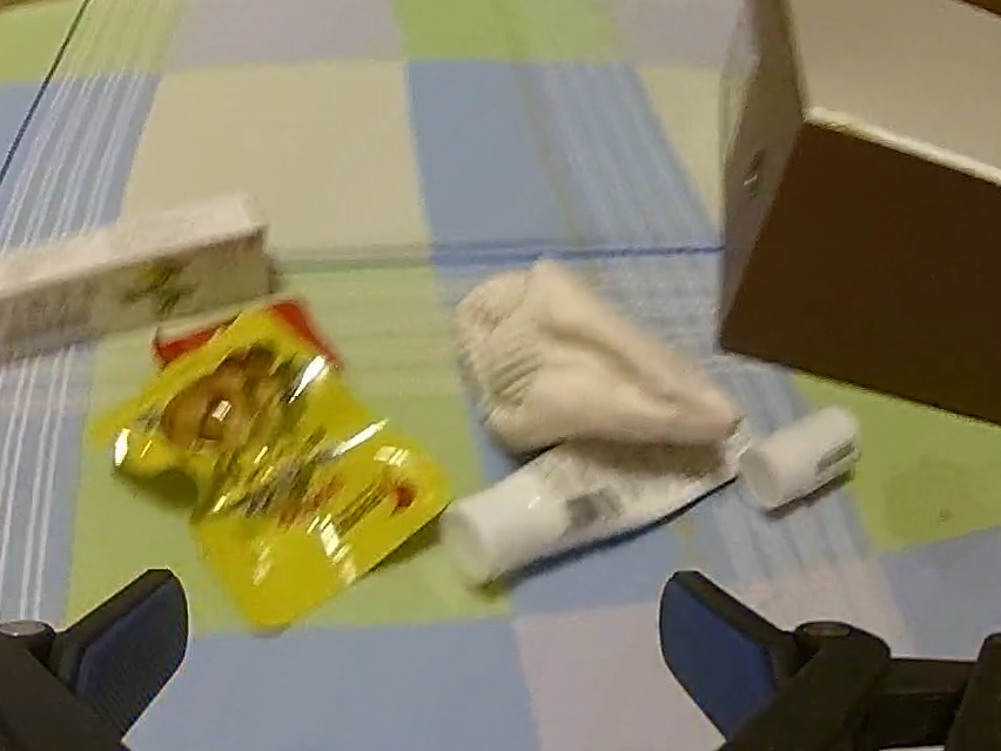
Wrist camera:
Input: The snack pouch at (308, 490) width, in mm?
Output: ~72 mm
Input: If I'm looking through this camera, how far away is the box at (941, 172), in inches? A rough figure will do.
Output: ~11 in
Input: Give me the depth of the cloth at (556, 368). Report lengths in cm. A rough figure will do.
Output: ~30 cm
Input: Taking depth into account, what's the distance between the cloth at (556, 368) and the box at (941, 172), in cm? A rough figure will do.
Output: ~16 cm
